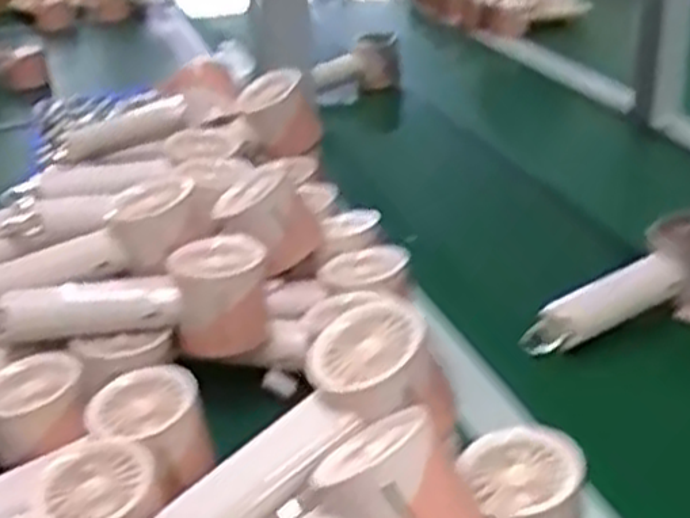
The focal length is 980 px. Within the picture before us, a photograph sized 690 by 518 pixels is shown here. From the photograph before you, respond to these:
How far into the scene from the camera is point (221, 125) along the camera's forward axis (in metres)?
0.915

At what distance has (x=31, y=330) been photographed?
2.093 ft

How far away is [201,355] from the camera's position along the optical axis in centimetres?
65.4

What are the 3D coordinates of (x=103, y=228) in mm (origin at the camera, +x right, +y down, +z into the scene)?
(-171, -22, 690)

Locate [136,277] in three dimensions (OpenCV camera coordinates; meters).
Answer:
(-0.143, 0.013, 0.671)

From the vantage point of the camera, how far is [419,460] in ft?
1.460

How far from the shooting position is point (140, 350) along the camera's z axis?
64.5 cm

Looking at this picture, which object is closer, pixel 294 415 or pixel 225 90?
pixel 294 415

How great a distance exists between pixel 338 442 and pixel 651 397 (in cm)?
35.3

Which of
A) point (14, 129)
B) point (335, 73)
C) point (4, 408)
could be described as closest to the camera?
point (4, 408)

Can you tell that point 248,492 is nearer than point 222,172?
Yes

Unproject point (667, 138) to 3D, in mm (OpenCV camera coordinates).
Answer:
(396, -147, 1201)

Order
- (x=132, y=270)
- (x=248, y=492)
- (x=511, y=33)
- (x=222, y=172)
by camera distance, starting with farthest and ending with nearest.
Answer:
(x=511, y=33)
(x=222, y=172)
(x=132, y=270)
(x=248, y=492)

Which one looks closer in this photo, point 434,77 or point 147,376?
point 147,376

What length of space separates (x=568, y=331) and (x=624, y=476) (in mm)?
126

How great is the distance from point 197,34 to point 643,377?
4.813 feet

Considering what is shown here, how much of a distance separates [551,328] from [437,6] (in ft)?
3.485

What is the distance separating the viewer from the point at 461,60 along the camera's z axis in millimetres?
1802

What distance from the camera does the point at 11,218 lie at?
78.7 centimetres

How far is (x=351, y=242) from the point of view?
29.36 inches

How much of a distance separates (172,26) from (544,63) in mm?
726

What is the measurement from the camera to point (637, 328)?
2.508ft

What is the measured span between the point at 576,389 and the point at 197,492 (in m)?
0.353
